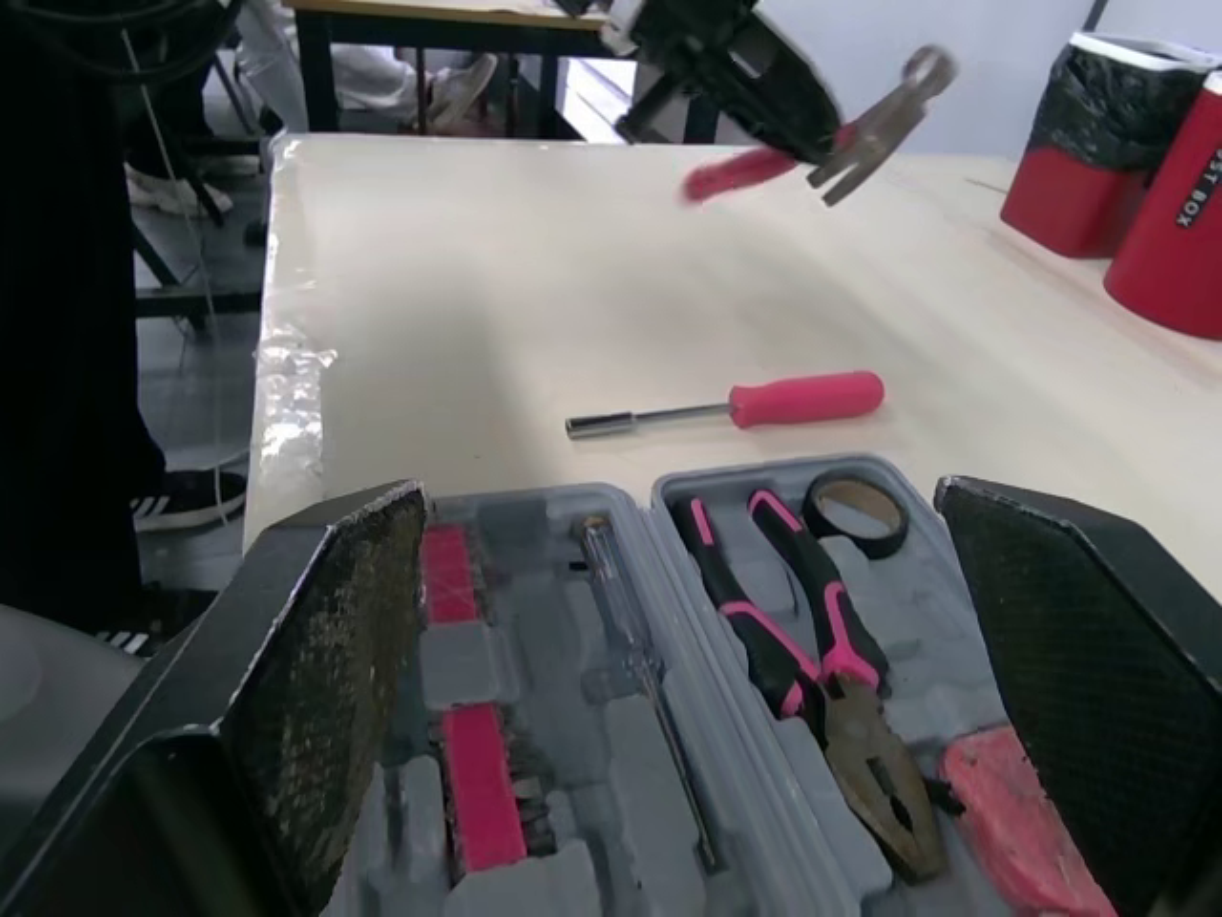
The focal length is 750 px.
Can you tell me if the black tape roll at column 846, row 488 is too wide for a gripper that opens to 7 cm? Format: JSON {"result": false}
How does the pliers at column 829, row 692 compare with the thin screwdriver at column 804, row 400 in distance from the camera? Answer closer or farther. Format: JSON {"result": "closer"}
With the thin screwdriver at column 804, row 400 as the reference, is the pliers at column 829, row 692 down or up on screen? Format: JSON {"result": "down"}
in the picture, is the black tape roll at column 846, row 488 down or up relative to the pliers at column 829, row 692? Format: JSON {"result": "up"}
